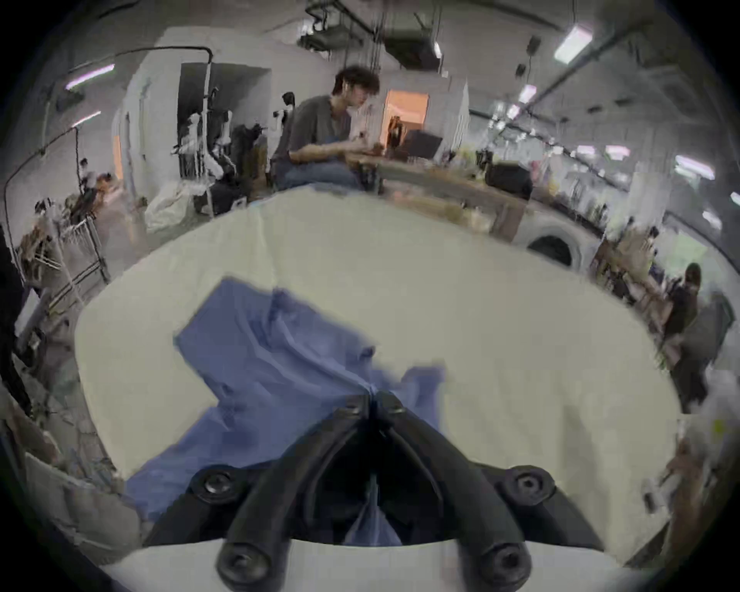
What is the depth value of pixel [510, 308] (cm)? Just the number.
45.0
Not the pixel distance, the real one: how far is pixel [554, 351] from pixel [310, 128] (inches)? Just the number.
53.3
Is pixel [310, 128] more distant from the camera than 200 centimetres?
No
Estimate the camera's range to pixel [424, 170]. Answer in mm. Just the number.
882
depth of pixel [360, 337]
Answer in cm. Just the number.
31.8
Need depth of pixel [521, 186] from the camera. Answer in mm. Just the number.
879
